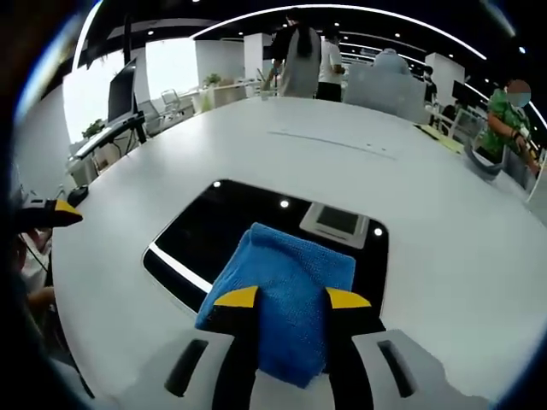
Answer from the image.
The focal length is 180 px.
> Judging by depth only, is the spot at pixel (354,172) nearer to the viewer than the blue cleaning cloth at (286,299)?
nope
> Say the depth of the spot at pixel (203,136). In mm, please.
I'd say 414 mm.
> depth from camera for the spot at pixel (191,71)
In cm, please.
Somewhere near 333.5 cm.
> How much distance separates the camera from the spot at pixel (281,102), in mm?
Maybe 731 mm.
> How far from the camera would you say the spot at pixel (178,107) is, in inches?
I'd say 111.6 in.
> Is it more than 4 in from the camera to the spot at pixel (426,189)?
yep
